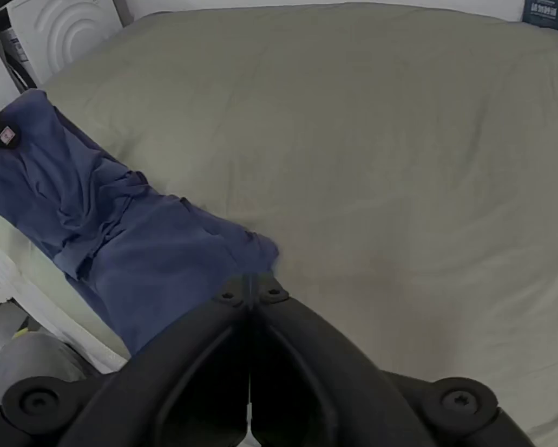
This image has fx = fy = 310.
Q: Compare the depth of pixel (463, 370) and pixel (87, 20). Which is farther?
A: Pixel (87, 20), it's more distant.
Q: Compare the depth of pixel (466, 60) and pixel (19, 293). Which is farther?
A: Pixel (466, 60), it's more distant.
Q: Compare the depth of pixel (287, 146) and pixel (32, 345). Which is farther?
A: Pixel (287, 146), it's more distant.
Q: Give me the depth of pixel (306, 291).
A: That's 33 centimeters.
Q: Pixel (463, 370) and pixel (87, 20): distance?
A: Somewhere around 161 centimeters.
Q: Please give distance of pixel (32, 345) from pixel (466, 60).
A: It's about 93 centimeters.
